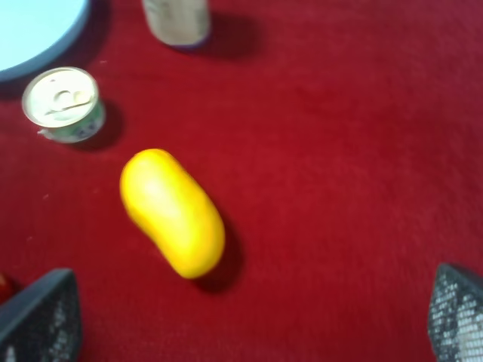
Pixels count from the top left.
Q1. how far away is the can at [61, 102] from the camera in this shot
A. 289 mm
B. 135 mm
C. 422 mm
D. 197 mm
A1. C

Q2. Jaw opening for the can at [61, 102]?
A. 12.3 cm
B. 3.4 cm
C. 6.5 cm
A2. C

